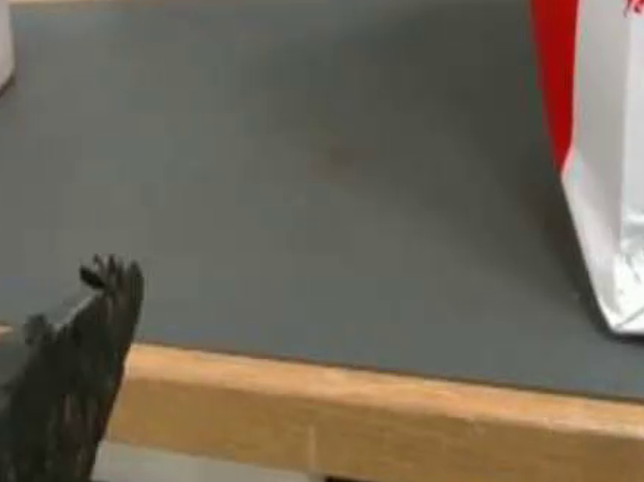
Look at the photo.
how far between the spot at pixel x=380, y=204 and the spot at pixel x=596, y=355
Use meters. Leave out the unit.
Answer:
0.104
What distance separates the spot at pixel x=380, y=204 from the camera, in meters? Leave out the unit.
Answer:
0.289
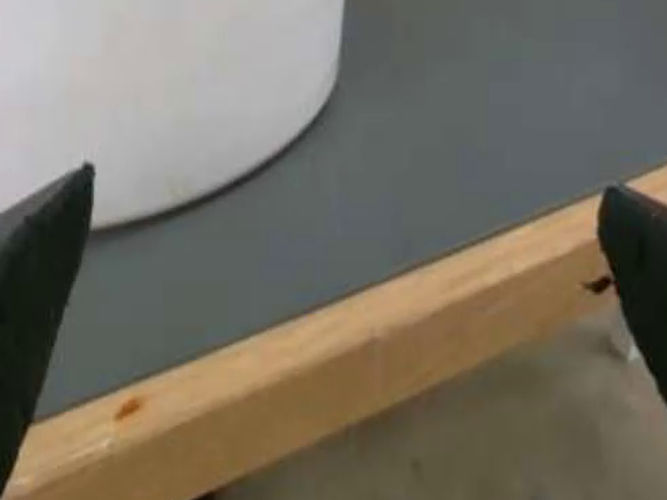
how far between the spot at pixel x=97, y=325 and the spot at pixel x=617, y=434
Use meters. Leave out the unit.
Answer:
1.128
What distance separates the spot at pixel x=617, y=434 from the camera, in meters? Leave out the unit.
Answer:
1.156
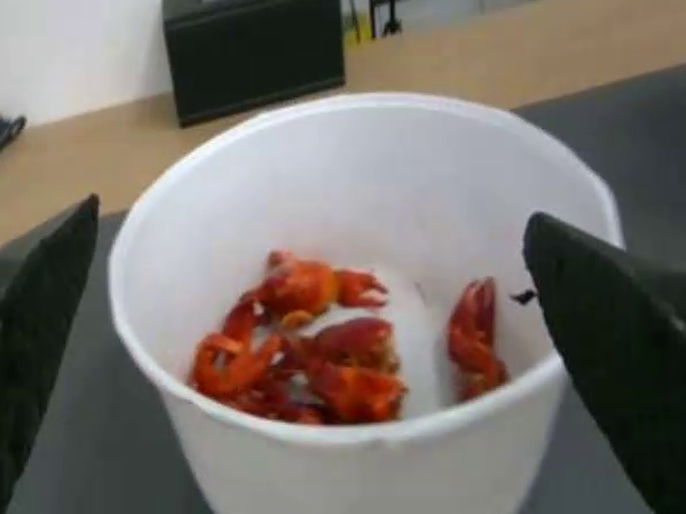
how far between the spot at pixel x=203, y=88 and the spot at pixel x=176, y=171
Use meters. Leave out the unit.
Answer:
0.312
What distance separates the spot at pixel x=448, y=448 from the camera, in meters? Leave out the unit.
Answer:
0.197
